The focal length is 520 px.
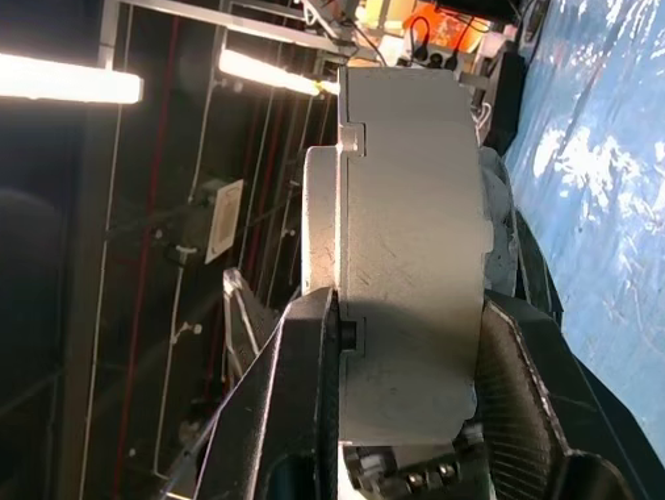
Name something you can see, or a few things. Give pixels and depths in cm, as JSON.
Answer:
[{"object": "housing", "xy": [402, 288], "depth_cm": 8.9}]

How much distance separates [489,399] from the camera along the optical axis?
8.4 cm

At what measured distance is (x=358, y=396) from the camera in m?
0.10

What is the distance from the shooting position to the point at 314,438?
62 mm

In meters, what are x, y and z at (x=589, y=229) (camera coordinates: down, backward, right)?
(-0.016, -0.416, 0.206)

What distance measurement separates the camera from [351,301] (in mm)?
90

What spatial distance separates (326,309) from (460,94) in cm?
5.3

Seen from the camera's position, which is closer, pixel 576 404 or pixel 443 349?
pixel 576 404

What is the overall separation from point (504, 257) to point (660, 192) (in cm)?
28.0

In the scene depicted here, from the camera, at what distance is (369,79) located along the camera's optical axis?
0.11 metres

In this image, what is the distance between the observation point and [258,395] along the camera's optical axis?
0.07 m

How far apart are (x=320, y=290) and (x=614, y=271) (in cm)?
32.6

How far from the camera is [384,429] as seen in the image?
9.9cm

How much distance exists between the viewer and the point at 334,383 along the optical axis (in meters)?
0.08

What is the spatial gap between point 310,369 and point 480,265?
0.116 feet

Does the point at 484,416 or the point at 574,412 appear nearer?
the point at 574,412

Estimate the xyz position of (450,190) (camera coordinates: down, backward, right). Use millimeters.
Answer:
(-10, -92, 21)
